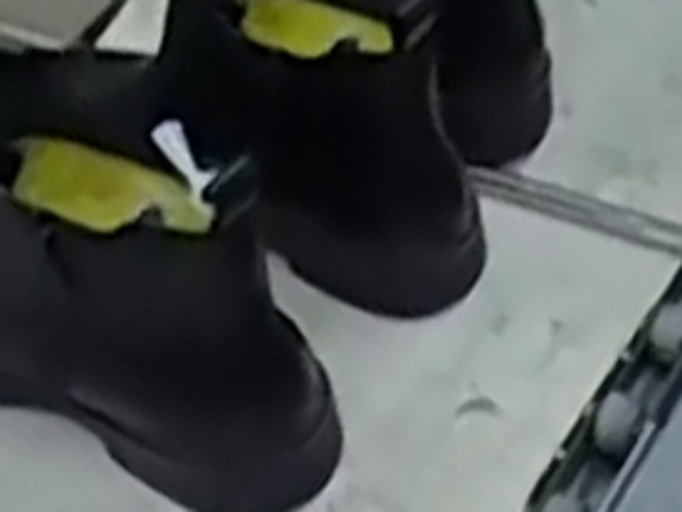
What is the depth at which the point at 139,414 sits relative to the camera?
69.8cm

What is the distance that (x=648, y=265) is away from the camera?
0.783 metres

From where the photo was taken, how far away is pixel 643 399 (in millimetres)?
731

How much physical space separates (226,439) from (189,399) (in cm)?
2.4

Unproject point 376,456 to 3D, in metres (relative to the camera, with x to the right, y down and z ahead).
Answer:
(0.015, 0.083, 0.732)

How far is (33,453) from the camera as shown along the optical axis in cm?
74.8

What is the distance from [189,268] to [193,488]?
0.389 ft

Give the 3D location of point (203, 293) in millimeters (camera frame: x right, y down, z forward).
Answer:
(-49, 14, 643)

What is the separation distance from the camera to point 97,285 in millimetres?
650

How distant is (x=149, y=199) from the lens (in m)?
0.648

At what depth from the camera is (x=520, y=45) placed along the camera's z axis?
2.668ft

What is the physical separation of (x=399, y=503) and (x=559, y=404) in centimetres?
8.1

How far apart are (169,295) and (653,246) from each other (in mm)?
255

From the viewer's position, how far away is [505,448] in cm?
72.4

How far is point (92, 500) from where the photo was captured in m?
0.729

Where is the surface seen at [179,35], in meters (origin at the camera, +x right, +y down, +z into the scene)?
(-0.064, -0.089, 0.732)
